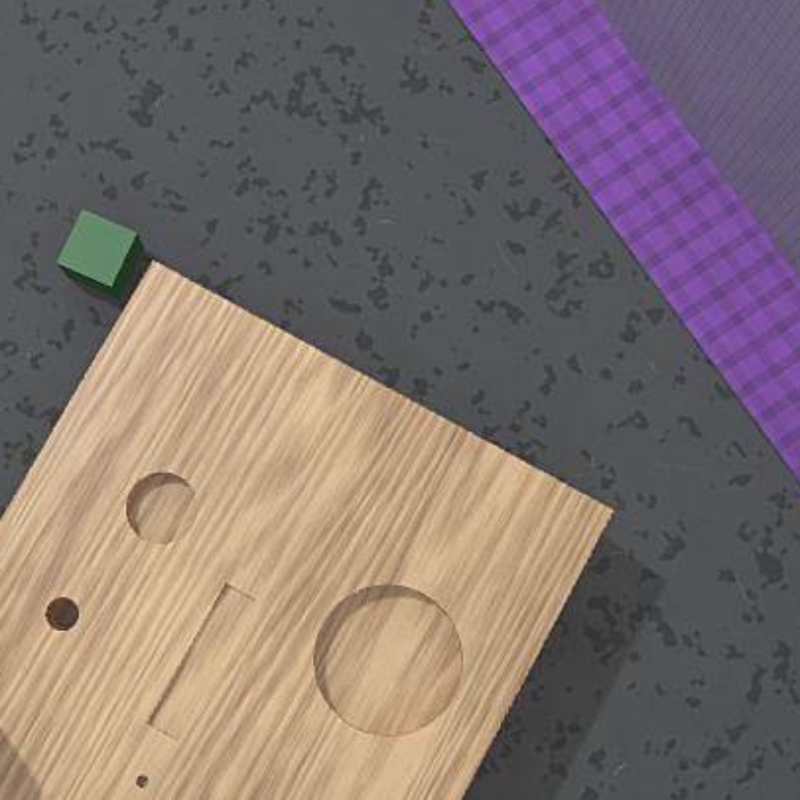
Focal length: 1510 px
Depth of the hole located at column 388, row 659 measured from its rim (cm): 1.0
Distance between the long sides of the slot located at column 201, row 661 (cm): 1.2
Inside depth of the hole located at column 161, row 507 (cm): 0.8
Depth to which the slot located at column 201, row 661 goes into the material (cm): 0.3
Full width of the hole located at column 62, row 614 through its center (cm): 1.2
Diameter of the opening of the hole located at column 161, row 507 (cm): 2.5
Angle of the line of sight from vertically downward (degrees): 10
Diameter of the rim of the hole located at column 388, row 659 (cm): 5.1
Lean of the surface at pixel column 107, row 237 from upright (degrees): 90
